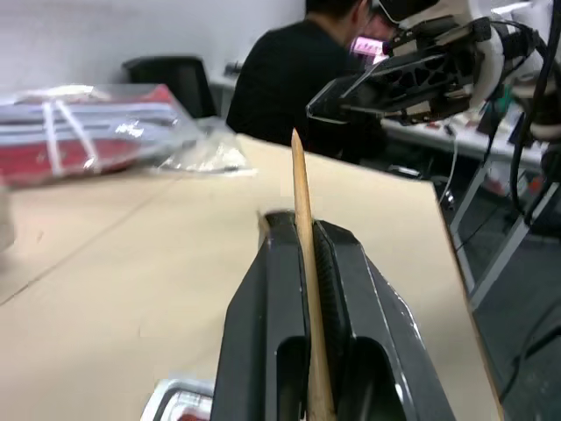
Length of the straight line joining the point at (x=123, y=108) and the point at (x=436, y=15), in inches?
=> 16.6 inches
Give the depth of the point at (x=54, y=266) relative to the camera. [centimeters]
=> 32.1 centimeters
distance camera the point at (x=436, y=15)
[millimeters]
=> 219 millimeters
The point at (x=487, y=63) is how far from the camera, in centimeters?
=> 22.2 centimeters
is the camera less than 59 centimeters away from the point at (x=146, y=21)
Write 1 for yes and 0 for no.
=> 0
